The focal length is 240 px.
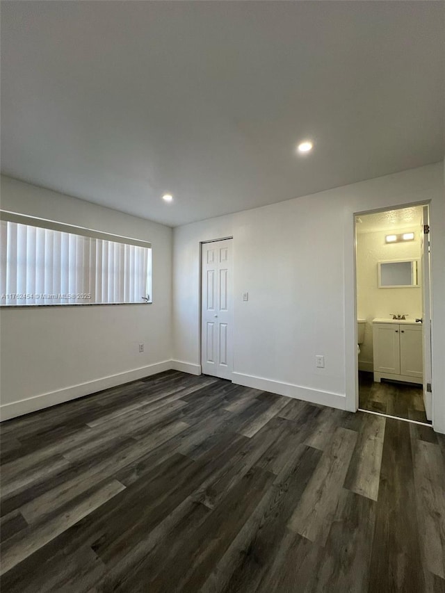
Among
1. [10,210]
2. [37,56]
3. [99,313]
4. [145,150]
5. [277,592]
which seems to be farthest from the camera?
[99,313]

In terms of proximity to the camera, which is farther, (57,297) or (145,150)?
(57,297)

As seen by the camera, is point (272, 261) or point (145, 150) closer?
point (145, 150)

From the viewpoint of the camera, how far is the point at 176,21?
1.08m

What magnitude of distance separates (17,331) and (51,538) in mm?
2022

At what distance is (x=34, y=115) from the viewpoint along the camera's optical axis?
1633mm

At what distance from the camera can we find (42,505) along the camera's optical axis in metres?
1.45

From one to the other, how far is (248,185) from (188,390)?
268 centimetres

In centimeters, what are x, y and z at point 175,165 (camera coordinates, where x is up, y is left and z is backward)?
(122, 44, -226)

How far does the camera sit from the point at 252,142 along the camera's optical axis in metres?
1.92

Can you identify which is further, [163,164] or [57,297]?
[57,297]

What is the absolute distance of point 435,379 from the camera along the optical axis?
7.37 feet

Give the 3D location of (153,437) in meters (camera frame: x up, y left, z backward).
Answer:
(-1.26, 0.62, -2.15)

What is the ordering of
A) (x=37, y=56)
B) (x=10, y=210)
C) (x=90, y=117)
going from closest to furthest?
1. (x=37, y=56)
2. (x=90, y=117)
3. (x=10, y=210)

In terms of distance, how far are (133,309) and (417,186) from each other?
3737 mm

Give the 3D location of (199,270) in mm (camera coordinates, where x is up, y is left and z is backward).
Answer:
(425, 384, -3992)

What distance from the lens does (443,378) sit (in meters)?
2.19

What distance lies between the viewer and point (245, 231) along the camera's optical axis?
136 inches

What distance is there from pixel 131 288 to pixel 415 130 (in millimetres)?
3603

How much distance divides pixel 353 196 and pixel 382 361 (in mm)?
2445

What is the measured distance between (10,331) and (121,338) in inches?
50.4

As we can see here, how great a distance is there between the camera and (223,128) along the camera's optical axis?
5.80ft

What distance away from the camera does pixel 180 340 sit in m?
4.22
